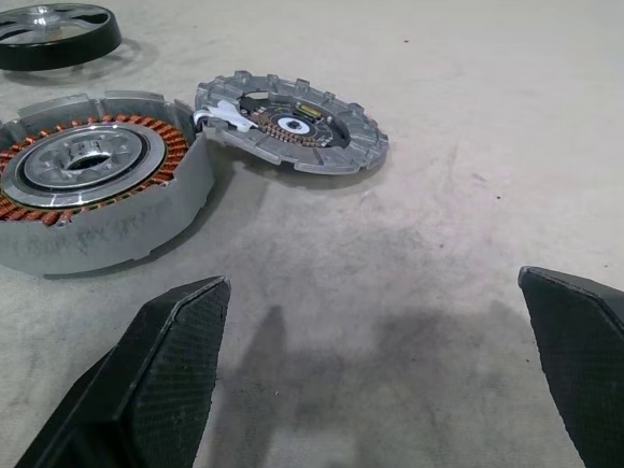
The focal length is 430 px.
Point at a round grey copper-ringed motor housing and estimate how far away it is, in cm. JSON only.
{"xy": [305, 128], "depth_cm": 19.8}
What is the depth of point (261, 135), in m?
0.18
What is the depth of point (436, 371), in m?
0.13
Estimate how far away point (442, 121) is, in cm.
23.3
